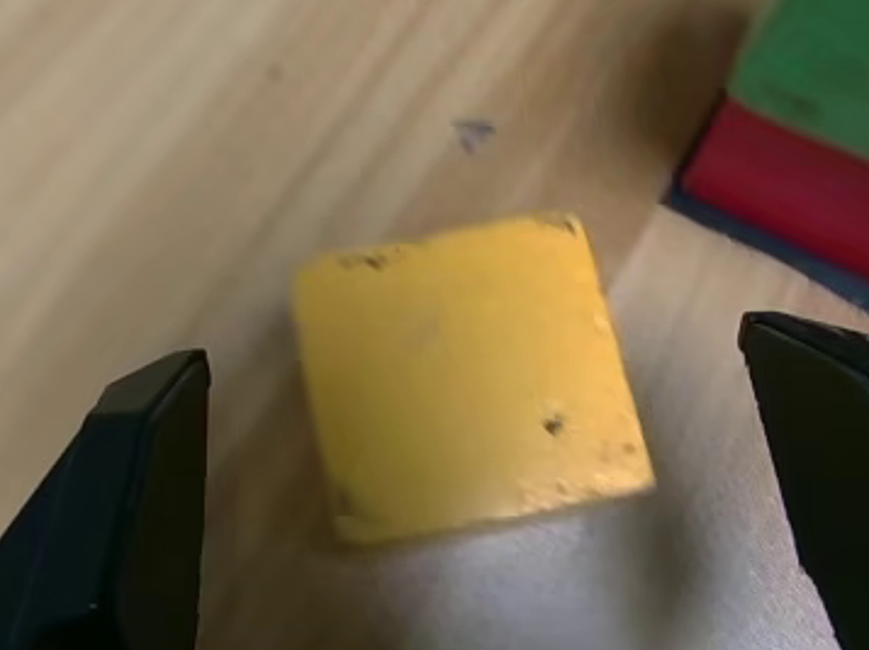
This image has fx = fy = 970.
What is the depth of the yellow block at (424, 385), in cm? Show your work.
Physical size: about 4.1 cm
Opposite edges: (311, 408), (617, 347)
Size in pixels = sqrt((617 - 311)^2 + (408 - 347)^2) = 312 px
Depth = focal length * physical size / size in pixels = 970 * 4.1 / 312 = 12.7 cm
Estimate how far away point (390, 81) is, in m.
0.181
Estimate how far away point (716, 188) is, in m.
0.164
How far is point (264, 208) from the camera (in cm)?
17.3
